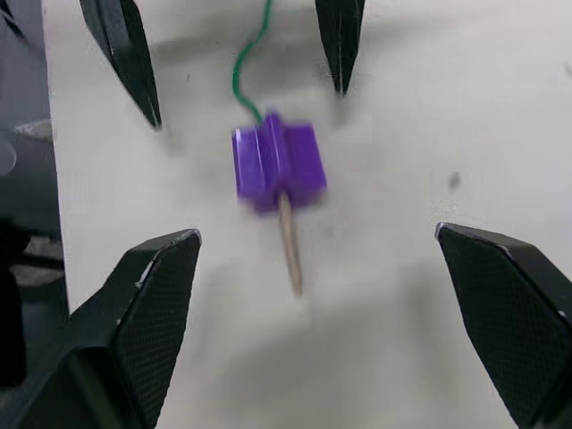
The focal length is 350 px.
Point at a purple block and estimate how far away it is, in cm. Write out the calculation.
Location: (277, 155)
Edge pixels: (235, 166), (319, 155)
Size in the image = √((319 − 235)² + (166 − 155)²) = 85 px
Real size ≈ 3.3 cm
Depth = focal length × real size ÷ size in the image = 350 × 3.3 ÷ 85 = 13.6 cm
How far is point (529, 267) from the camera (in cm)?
6.8
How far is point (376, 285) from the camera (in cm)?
13.1
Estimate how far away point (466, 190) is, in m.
0.152
